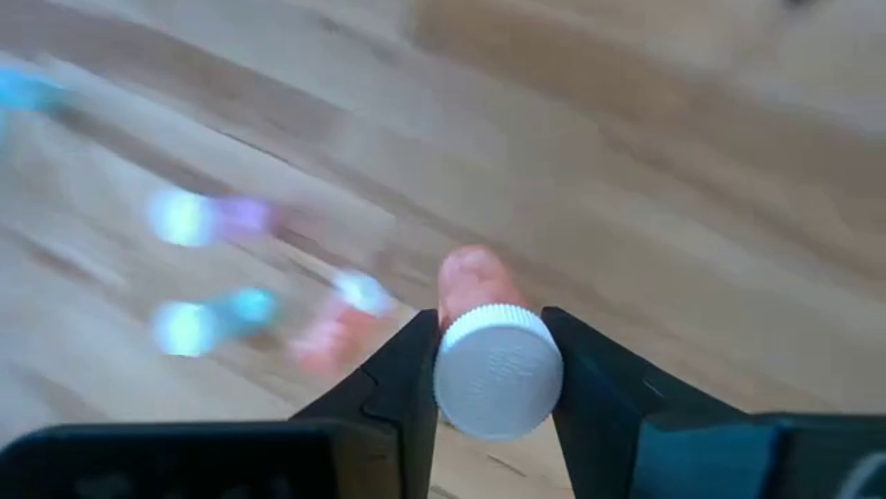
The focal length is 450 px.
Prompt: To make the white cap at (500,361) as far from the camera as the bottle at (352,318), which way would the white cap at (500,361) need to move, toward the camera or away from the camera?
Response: Away from the camera.

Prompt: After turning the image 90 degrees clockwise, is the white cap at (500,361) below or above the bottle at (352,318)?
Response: Below.

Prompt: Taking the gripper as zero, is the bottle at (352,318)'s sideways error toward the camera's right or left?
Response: Left.

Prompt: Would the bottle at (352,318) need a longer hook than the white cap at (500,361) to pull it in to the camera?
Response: Yes.

